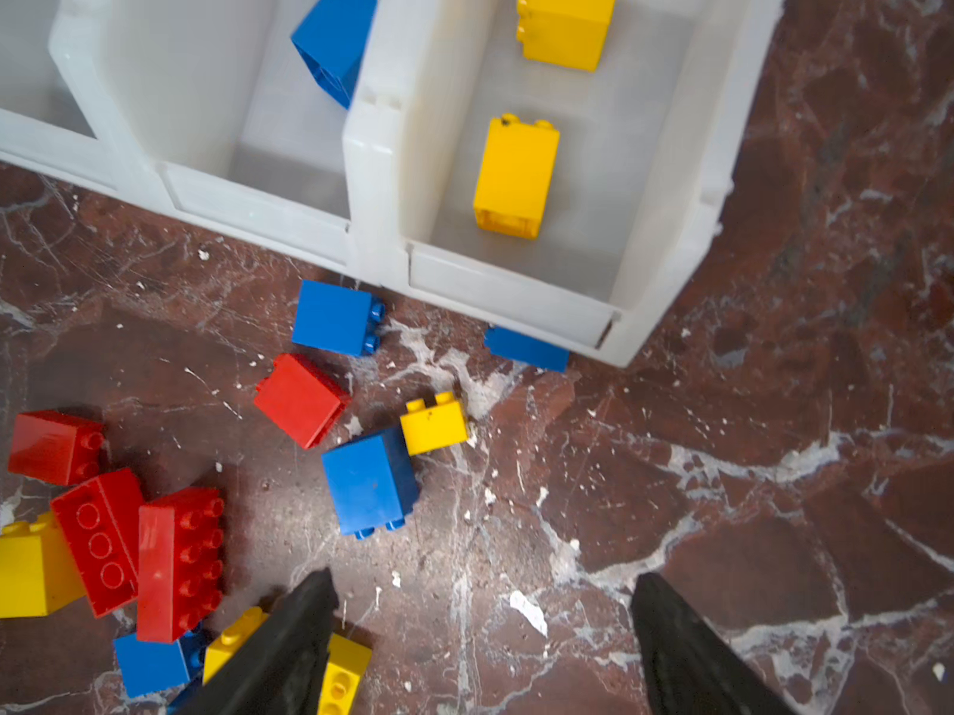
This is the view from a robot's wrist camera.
**Question:** which object is farther from the fingertips, the red lego at (96,510) or the small blue plastic brick at (375,493)? just the name please.
**Answer:** the red lego

**Question:** Is the adjacent small yellow plastic brick at (33,574) situated farther than 0.1 metres from the tips of the gripper's fingers, straight-line? Write 1 for yes and 0 for no.
**Answer:** 1

